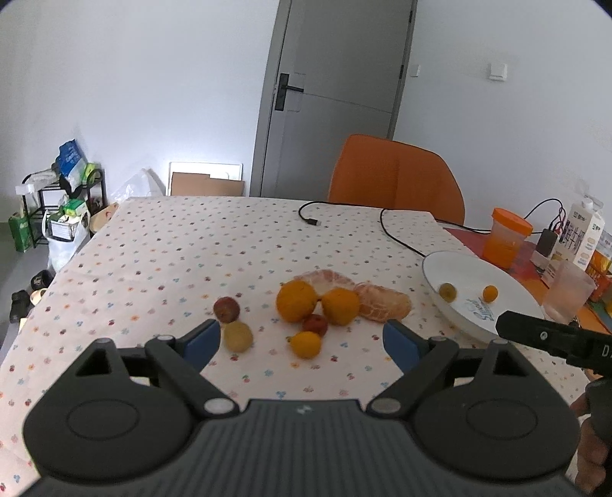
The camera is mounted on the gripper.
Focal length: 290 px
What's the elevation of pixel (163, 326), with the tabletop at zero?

0.0 centimeters.

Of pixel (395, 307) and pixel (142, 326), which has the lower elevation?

Pixel (142, 326).

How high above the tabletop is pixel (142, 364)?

11.5 centimeters.

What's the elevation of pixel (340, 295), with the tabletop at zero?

2.9 centimeters.

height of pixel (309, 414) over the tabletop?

14.0 centimeters.

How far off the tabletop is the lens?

19.8 centimeters.

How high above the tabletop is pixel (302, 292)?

3.4 centimeters.

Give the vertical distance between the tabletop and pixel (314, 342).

1.6 centimeters.

